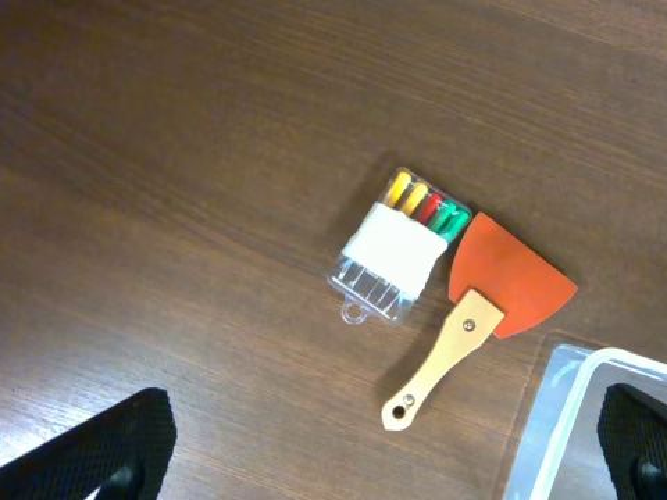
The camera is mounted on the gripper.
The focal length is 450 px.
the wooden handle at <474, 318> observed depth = 35.7 centimeters.
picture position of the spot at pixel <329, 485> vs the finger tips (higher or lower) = Lower.
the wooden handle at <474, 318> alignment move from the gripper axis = Right 6.7 centimeters, down 13.3 centimeters.
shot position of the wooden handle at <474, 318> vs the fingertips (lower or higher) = Higher.
